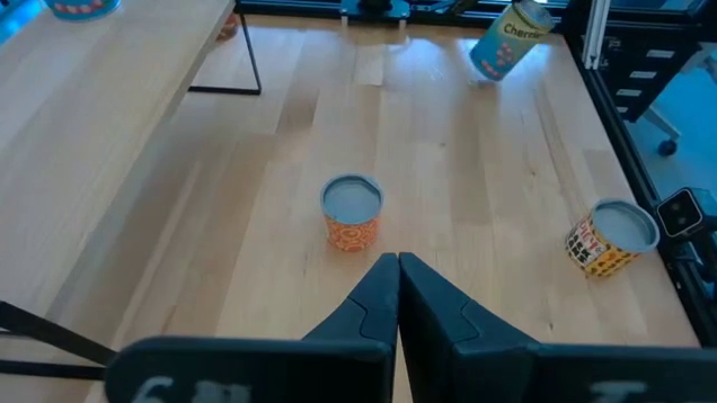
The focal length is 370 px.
Operator: How far into the scene is the orange-red can seen at (353, 213), counting from the camera?
A: 21.5cm
B: 37.4cm
C: 12.4cm
Robot: B
Operator: From where this photo was taken, how far away is the point at (381, 77)?
A: 58.9cm
B: 112.5cm
Robot: A
Operator: From where this photo was taken, how far away is the point at (584, 56)?
A: 62.0cm
B: 29.3cm
Robot: A
